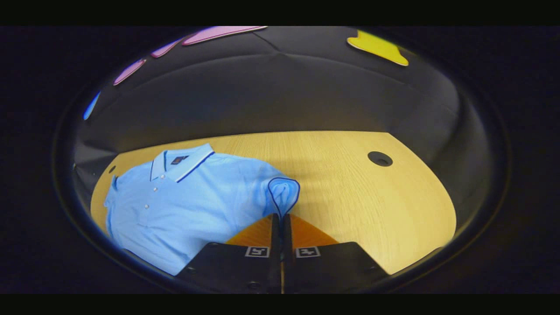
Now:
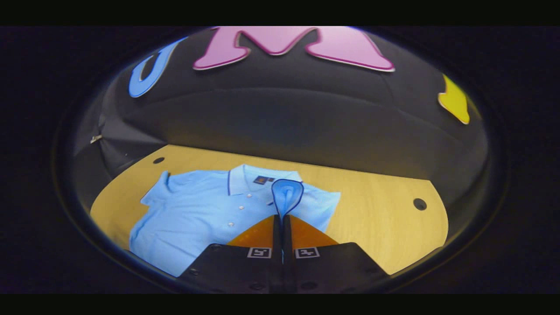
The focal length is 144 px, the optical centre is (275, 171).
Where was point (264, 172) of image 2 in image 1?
[181, 152]
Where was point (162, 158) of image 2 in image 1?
[114, 166]
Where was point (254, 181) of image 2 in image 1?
[172, 163]
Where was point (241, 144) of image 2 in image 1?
[166, 132]
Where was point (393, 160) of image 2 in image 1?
[323, 111]
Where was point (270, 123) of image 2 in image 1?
[179, 104]
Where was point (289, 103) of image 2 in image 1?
[187, 79]
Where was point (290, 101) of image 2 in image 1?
[187, 77]
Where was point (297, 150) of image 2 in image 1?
[212, 124]
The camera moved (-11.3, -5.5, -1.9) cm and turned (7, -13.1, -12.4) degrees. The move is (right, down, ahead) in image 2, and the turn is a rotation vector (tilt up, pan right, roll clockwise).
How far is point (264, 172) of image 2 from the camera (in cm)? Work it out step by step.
Match in image 1: (181, 152)
Lens distortion: too large to triangulate
Depth by eye ≈ 36.6 cm
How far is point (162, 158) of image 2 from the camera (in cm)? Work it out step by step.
Match in image 1: (114, 166)
Lens distortion: too large to triangulate
Depth by eye ≈ 48.0 cm
